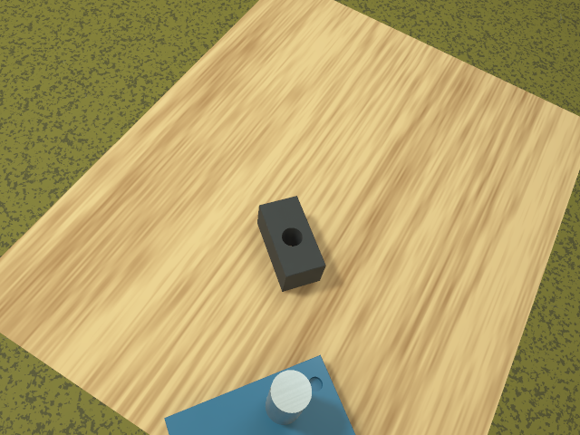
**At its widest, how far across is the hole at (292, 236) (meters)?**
0.016

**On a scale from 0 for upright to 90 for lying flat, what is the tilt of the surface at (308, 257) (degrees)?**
90

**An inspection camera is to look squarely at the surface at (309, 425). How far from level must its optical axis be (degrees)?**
90

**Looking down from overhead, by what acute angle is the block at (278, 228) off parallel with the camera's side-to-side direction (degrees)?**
70

